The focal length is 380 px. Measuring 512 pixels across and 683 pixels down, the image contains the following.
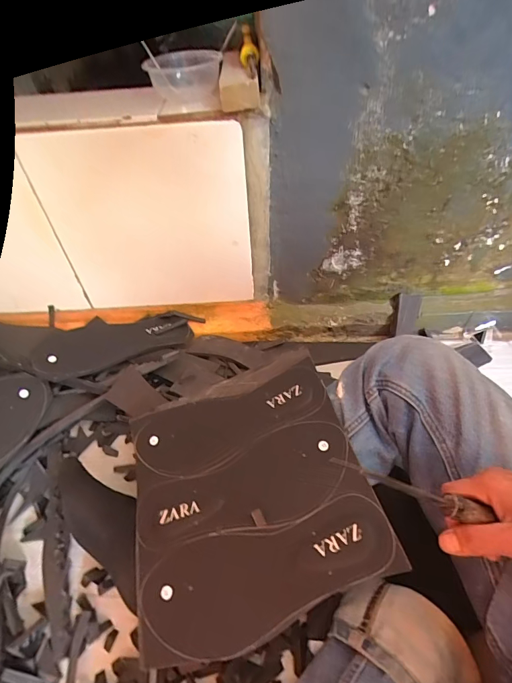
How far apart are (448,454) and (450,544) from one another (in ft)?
0.324

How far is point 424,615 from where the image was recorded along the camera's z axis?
366 millimetres

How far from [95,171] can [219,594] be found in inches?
21.21

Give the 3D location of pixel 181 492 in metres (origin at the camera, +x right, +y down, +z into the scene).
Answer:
(-0.085, 0.172, 0.431)

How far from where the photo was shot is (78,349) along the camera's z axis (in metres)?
0.609

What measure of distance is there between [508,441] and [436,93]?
41.1 cm

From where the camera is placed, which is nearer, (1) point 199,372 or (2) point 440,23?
(2) point 440,23

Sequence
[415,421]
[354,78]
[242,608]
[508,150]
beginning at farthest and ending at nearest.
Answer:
[508,150] > [354,78] > [415,421] > [242,608]

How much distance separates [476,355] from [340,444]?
14.75 inches

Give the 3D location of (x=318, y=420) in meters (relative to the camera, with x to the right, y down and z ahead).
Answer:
(0.072, 0.092, 0.441)

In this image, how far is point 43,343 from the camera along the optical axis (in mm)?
598

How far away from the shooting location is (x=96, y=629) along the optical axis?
406mm

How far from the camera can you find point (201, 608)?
1.171 feet

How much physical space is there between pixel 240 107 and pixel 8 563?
60.8 centimetres

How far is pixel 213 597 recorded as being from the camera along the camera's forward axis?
36.2 cm

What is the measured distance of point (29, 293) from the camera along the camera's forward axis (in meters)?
0.669

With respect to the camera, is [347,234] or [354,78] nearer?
[354,78]

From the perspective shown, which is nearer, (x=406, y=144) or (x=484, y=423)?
(x=484, y=423)

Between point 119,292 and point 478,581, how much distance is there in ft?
2.091

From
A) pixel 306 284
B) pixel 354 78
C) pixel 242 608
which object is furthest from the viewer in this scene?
pixel 306 284

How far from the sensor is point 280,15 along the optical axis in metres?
0.449

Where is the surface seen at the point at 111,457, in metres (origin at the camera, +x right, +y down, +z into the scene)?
(-0.211, 0.170, 0.554)

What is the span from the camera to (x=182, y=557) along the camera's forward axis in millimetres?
386
